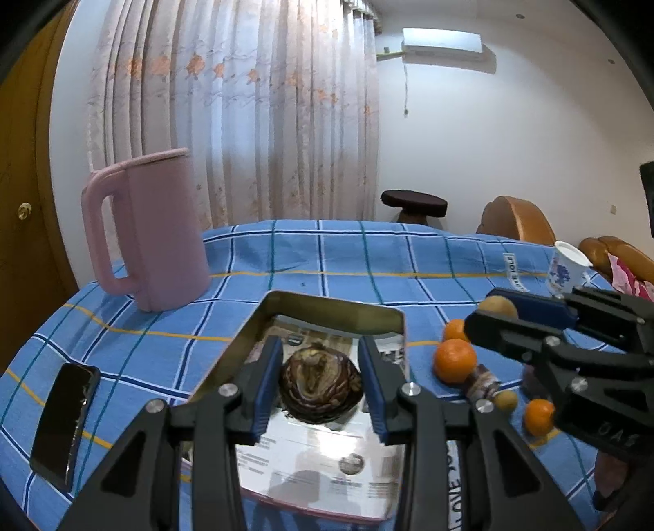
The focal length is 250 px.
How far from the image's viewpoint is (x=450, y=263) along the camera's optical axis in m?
0.402

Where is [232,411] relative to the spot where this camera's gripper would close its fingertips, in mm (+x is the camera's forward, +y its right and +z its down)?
(-61, -28, 8)

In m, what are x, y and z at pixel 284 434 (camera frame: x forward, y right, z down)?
(0.169, -0.028, 0.122)

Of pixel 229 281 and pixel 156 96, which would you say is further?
pixel 156 96

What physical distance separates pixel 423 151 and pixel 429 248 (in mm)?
2262

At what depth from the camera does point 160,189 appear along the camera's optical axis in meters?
0.246

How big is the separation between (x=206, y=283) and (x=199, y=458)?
339 millimetres

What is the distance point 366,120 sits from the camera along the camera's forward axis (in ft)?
6.375

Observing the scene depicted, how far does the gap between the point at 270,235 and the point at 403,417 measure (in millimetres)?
382

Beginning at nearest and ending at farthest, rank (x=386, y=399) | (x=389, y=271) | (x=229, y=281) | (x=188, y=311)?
(x=386, y=399) < (x=188, y=311) < (x=229, y=281) < (x=389, y=271)

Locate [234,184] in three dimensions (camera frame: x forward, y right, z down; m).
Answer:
(1.106, -0.415, -0.461)

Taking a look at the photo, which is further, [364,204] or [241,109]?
[364,204]

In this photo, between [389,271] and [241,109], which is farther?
[241,109]

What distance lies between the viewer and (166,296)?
29.6 cm

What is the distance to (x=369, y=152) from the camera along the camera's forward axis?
7.011ft

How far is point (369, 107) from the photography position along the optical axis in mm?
1907

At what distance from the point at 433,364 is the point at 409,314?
98 mm

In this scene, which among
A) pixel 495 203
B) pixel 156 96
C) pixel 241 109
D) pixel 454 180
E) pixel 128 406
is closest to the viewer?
pixel 128 406

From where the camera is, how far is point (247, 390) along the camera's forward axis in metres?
0.077

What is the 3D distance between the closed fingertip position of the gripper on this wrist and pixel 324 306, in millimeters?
134

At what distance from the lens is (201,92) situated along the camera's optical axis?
0.716m

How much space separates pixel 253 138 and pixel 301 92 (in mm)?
484

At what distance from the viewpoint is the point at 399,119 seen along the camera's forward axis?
205.3 cm

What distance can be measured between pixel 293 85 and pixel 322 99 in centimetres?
36.4

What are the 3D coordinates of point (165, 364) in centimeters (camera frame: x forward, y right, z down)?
(21.7, -16.3, 8.9)

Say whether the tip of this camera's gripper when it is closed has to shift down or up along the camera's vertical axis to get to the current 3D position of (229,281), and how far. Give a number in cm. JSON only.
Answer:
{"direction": "up", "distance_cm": 3.1}

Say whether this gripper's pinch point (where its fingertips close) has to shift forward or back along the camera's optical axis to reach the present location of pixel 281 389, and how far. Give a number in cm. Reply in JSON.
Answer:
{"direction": "back", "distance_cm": 2.7}
